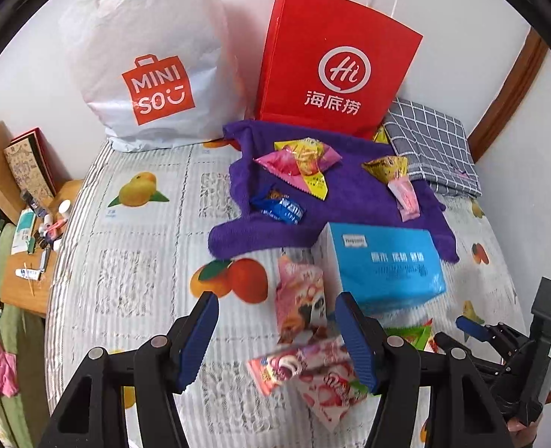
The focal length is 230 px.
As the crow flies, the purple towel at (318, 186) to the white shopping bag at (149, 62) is 28.0 centimetres.
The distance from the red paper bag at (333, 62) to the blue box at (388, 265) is 28.9 centimetres.
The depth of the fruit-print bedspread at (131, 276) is 21.3 centimetres.
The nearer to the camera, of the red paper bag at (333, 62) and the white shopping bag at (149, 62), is the white shopping bag.
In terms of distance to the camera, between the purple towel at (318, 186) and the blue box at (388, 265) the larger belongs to the purple towel.
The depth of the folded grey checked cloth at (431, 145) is 41.9 centimetres.
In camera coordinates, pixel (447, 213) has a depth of 38.7 centimetres.
